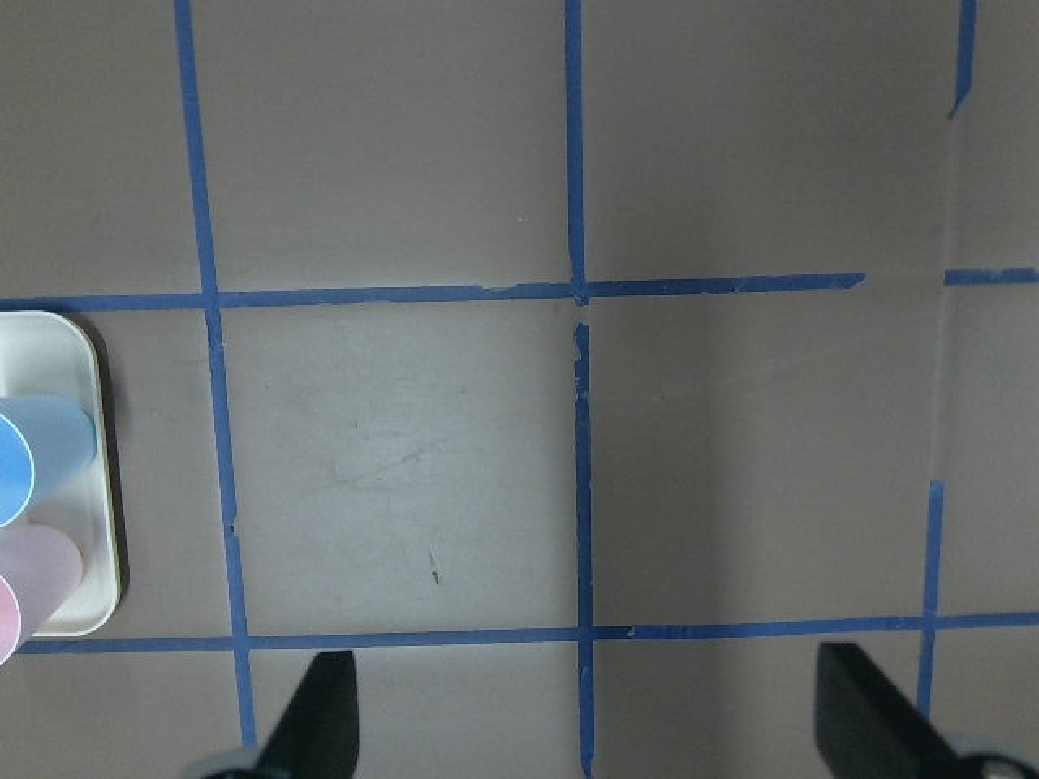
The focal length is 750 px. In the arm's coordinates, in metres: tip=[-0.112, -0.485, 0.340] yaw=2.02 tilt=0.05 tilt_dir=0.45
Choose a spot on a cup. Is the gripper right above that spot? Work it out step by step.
Cup: at (49, 445)
Going straight down, the gripper lands at: (542, 400)
Error right in the image ≈ -0.303 m
Error up in the image ≈ -0.017 m
Image right, in the arm's axes = (cos(yaw), sin(yaw)) = (cos(2.02), sin(2.02)) = (-0.434, 0.901)
Image up, in the arm's axes = (-sin(yaw), cos(yaw)) = (-0.901, -0.434)
Move = error right * image right + error up * image up = -0.303 * (-0.434, 0.901) + (-0.017) * (-0.901, -0.434) = (0.147, -0.266) m
Goal = tip + move = (-0.112, -0.485) + (0.147, -0.266) = (0.035, -0.751) m
Distance to move = sqrt(0.147^2 + (-0.266)^2) = 0.304 m
Lined up (within 0.02 m)? 0.304 >= 0.02, so no
